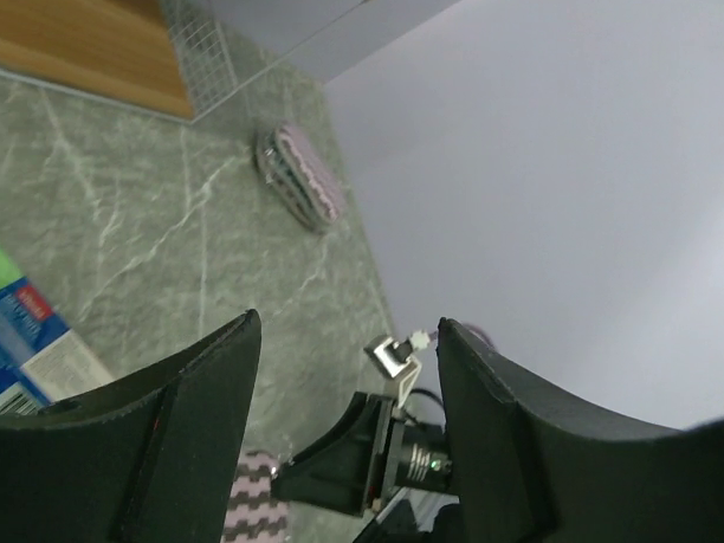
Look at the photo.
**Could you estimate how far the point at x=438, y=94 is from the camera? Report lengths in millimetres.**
803 millimetres.

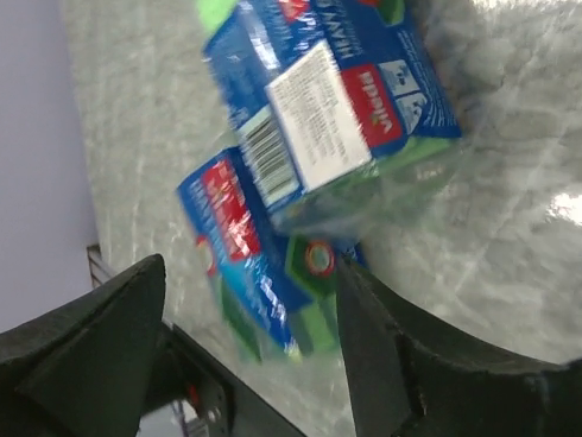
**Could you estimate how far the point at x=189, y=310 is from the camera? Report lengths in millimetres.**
476 millimetres.

